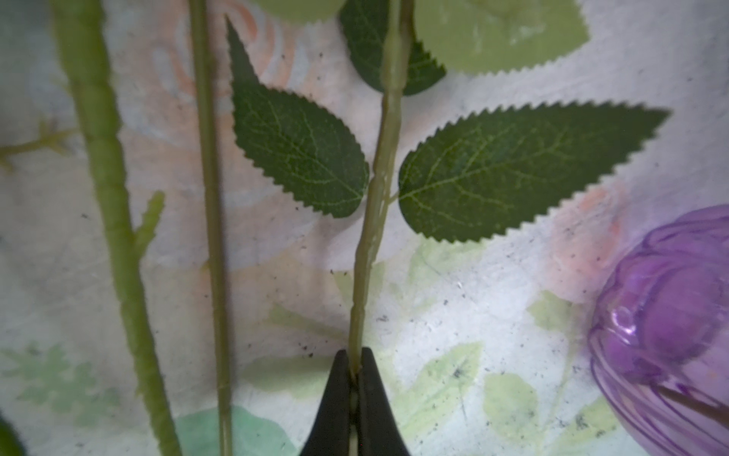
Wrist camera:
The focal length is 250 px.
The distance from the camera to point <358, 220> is 3.6 in.
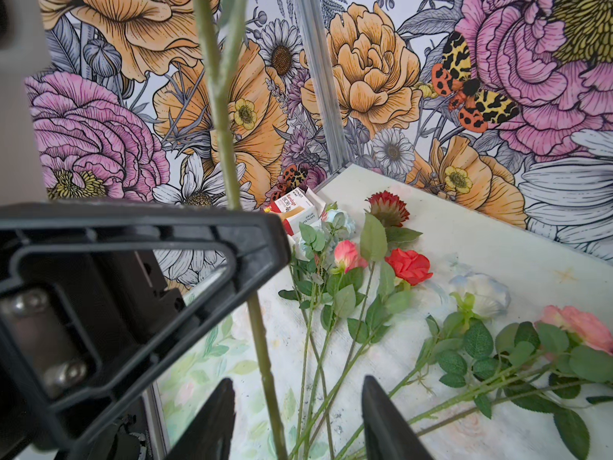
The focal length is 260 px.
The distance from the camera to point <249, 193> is 26.7 in.
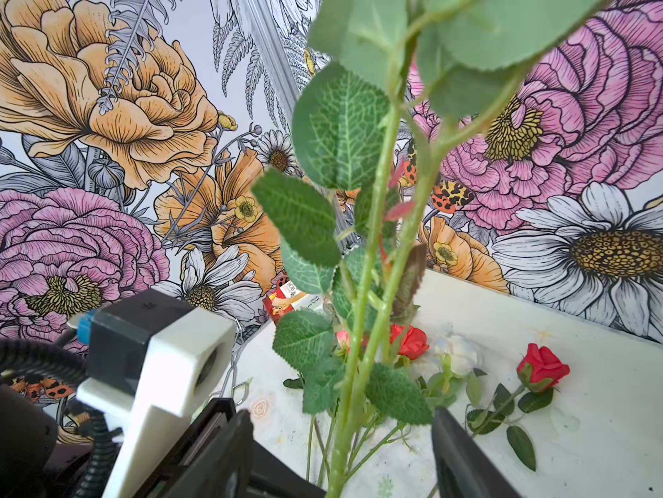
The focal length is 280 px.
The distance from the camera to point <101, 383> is 4.7 in.
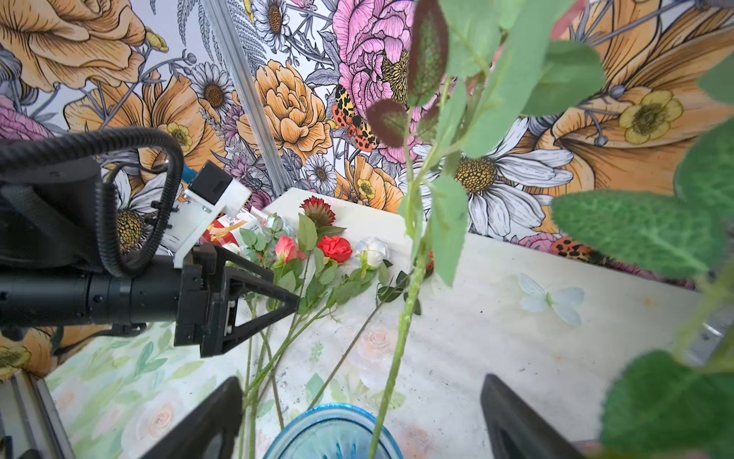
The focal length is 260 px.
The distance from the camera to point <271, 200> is 35.1 in.
